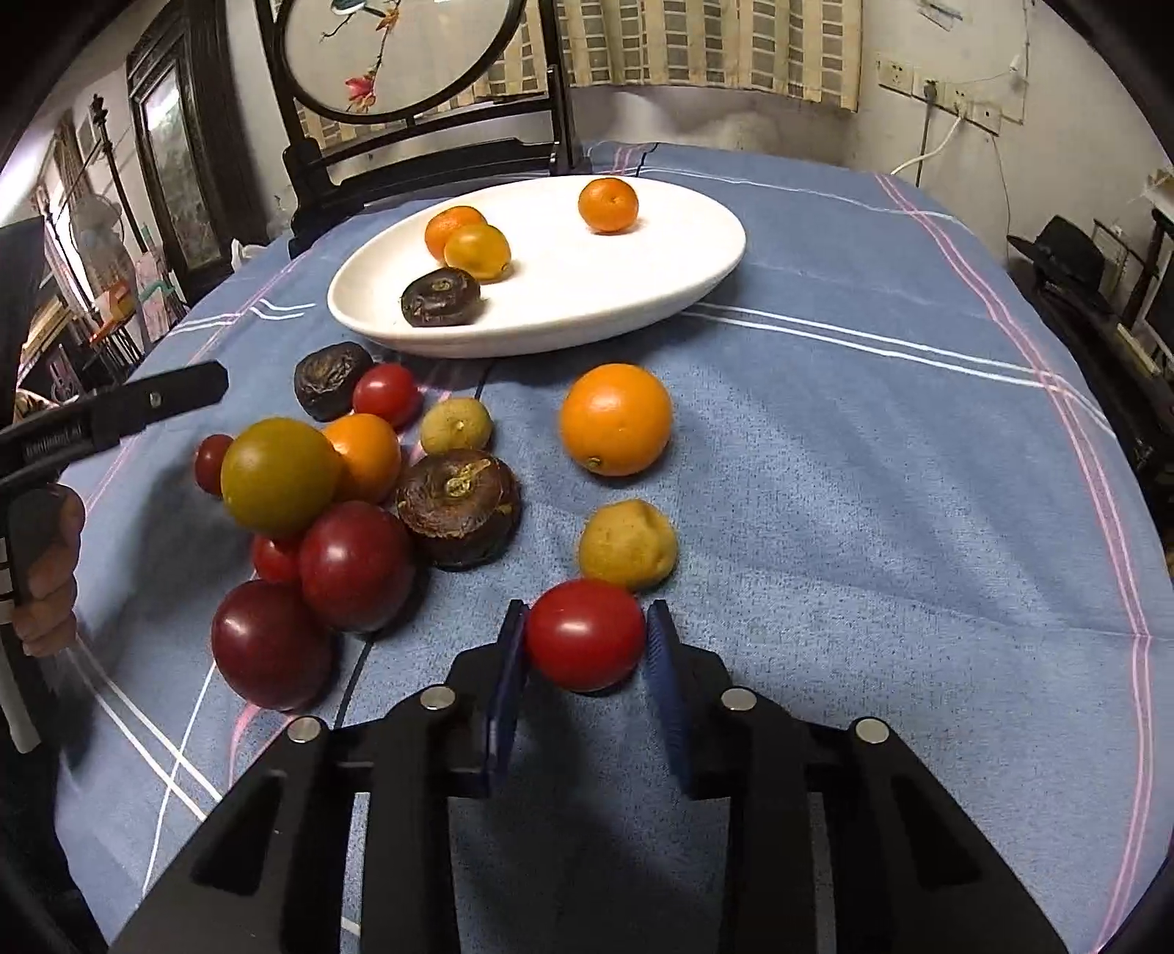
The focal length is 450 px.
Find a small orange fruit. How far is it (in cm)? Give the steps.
Location: (617, 412)
Endpoints: (615, 364), (615, 476)
Span in the image = 476 - 364 = 112 px
Physical span ≈ 3.8 cm
Distance = focal length · physical span / span in the image = 450 · 3.8 / 112 = 15.3 cm
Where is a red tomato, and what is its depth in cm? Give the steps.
Location: (585, 627)
Endpoints: (525, 635), (644, 635)
Span in the image = 644 - 525 = 119 px
Physical span ≈ 3.0 cm
Distance = focal length · physical span / span in the image = 450 · 3.0 / 119 = 11.3 cm
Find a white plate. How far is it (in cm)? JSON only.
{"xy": [577, 286], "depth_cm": 23.8}
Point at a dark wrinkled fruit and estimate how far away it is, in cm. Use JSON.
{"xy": [458, 501], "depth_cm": 13.8}
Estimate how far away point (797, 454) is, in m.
0.158
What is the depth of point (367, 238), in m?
0.368
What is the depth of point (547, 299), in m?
0.233
